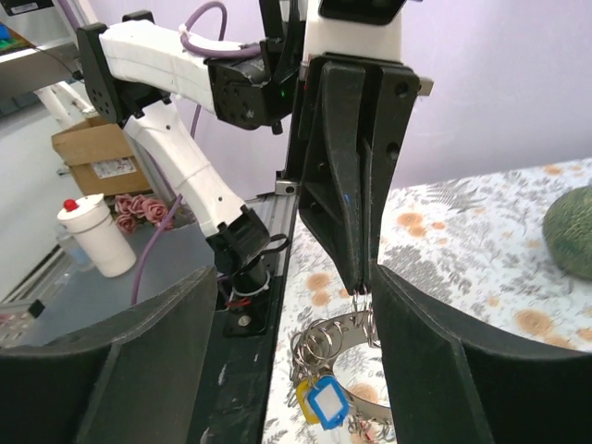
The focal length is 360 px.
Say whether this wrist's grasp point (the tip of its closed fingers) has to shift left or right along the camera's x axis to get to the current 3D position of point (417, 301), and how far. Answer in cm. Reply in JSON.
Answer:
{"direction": "right", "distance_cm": 3.5}

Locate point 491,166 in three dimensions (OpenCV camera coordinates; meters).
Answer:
(0.430, -0.132, 0.795)

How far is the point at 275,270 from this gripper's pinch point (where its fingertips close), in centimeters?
50.3

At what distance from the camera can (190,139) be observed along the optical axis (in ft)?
1.686

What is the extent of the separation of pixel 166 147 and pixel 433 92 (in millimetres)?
528

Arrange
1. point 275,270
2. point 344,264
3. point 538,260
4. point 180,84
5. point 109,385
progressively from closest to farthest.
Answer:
1. point 109,385
2. point 344,264
3. point 180,84
4. point 538,260
5. point 275,270

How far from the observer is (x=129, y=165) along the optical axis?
94.1cm

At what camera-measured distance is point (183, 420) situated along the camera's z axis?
0.106m

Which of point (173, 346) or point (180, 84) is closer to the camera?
point (173, 346)

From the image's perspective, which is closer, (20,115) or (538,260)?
(538,260)

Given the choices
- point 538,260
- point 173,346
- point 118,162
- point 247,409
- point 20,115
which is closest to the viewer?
point 173,346

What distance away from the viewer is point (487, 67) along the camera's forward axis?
685 millimetres

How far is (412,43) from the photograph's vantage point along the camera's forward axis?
2.207 ft

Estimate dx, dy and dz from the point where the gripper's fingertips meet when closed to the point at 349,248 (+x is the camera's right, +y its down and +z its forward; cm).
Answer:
(2.9, -0.7, 4.4)

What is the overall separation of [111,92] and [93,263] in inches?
16.80

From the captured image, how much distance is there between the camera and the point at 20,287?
222.4 cm

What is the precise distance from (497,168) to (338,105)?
73.9 cm

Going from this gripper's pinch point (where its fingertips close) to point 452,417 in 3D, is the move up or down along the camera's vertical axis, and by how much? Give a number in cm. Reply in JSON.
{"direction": "down", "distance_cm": 1.9}

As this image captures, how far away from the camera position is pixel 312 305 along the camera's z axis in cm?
56.2

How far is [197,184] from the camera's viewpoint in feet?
1.656

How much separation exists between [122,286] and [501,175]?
798mm

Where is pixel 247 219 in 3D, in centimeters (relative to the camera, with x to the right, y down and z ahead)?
(-7.3, -0.9, 54.2)

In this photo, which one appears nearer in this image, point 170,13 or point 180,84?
point 180,84

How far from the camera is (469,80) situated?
2.298 ft

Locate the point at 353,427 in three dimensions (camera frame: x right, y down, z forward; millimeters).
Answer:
(63, 222, 396)

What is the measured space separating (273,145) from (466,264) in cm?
47.0

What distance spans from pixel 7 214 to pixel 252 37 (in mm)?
2291
